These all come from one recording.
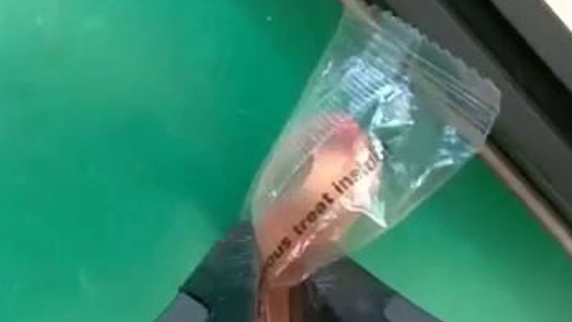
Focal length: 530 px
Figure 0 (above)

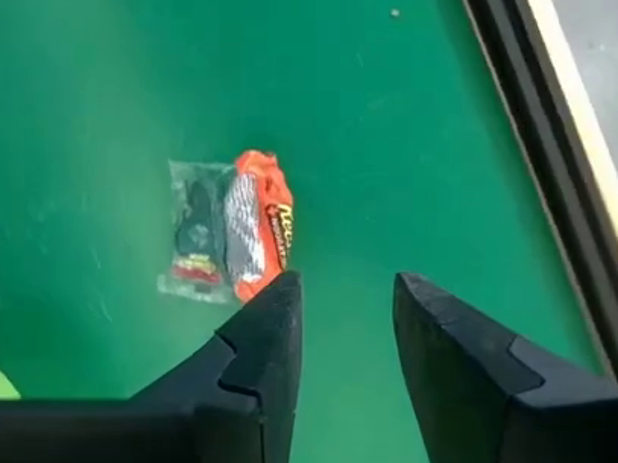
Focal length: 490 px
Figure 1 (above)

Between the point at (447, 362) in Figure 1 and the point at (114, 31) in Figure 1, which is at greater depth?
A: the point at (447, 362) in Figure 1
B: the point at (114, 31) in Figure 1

B: the point at (114, 31) in Figure 1

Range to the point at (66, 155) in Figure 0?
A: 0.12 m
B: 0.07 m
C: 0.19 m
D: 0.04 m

A: 0.12 m

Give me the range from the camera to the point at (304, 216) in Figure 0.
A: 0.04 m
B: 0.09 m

B: 0.09 m

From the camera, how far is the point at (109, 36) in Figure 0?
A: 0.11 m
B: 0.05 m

A: 0.11 m

